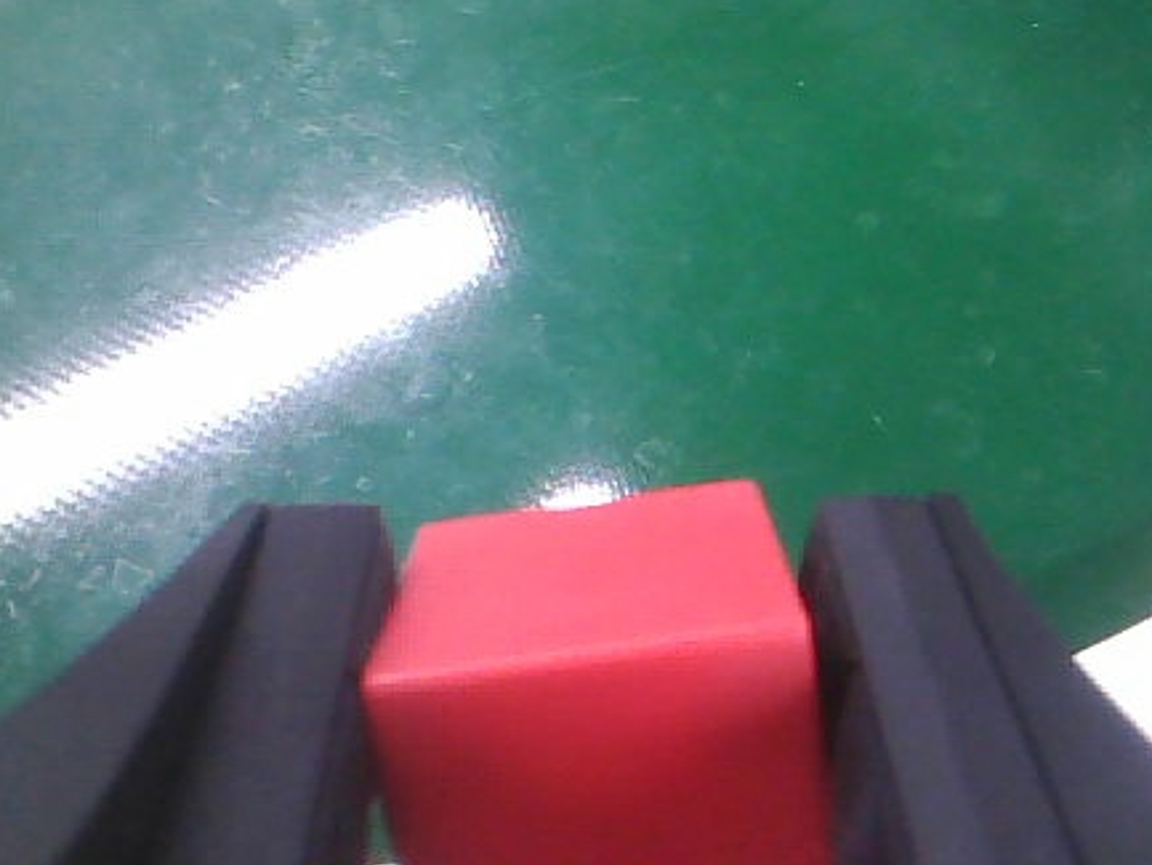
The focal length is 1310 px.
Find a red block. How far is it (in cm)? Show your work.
Location: (594, 674)
Edges: (381, 762), (818, 713)
Size in the image = √((818 - 381)² + (762 - 713)²) = 440 px
Physical size ≈ 3.3 cm
Distance from the camera = focal length · physical size / size in the image = 1310 · 3.3 / 440 = 9.8 cm
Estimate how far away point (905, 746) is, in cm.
8.1
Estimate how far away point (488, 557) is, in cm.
11.6
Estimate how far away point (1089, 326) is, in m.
0.440
